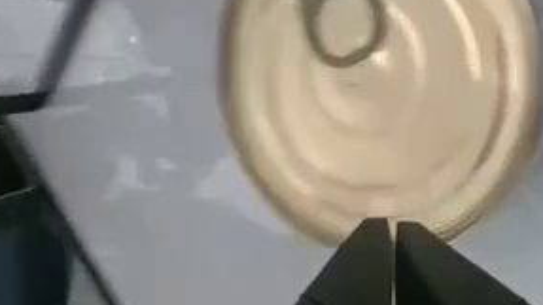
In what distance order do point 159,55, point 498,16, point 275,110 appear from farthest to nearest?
point 159,55
point 275,110
point 498,16

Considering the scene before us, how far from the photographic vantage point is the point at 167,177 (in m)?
0.264

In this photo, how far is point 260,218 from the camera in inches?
9.16

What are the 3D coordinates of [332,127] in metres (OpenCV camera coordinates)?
(0.015, -0.006, 0.148)

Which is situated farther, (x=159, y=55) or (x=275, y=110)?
(x=159, y=55)

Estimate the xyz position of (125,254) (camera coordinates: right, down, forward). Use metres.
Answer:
(-0.066, 0.047, 0.294)

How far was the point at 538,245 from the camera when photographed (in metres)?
0.164

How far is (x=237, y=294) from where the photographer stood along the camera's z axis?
24.9 cm

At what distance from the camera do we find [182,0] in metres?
0.238

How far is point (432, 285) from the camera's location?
3.05 inches

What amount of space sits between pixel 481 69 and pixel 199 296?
180 mm

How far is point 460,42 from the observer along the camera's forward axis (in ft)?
0.402

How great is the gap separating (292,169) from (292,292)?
0.087m

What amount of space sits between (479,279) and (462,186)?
5.1cm

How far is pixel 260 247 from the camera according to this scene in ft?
0.773

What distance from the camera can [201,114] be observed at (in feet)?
0.798

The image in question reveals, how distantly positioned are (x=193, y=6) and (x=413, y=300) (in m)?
0.175

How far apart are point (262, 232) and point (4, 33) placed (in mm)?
187

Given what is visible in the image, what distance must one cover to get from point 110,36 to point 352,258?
21.3cm

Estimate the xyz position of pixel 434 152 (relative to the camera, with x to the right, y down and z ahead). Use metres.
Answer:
(0.035, 0.000, 0.129)

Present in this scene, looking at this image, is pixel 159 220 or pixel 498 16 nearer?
pixel 498 16

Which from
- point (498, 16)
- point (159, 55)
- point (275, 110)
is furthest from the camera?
point (159, 55)
